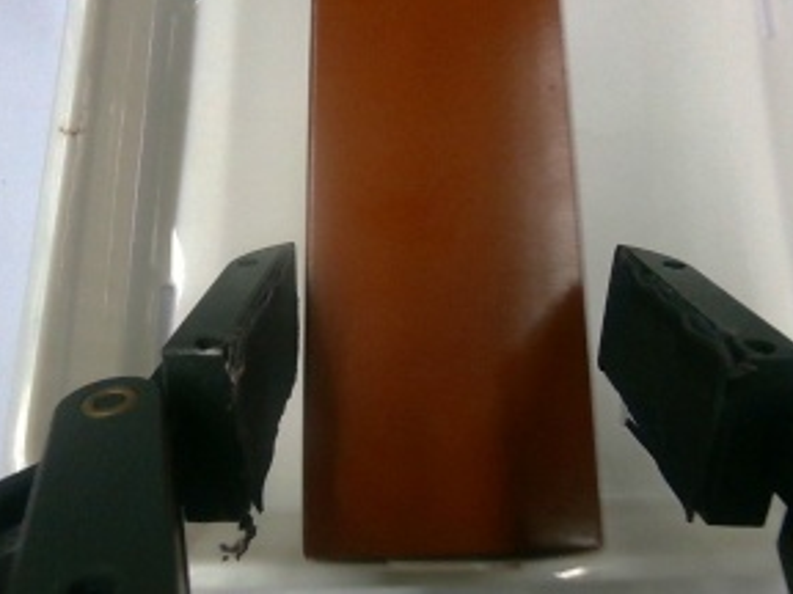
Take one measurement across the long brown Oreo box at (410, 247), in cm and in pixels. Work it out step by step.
Actual span ≈ 4.0 cm
Opposite edges: (309, 247), (579, 247)
Apparent span = 579 − 309 = 270 px
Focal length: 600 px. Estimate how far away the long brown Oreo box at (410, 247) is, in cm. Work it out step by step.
Depth = focal length × actual span / apparent span = 600 × 4.0 / 270 = 8.9 cm
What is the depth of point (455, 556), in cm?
8.0
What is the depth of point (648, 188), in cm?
17.0
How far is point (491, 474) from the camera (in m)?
0.082
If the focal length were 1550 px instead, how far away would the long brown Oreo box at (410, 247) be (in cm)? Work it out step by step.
Depth = focal length × actual span / apparent span = 1550 × 4.0 / 270 = 23.0 cm
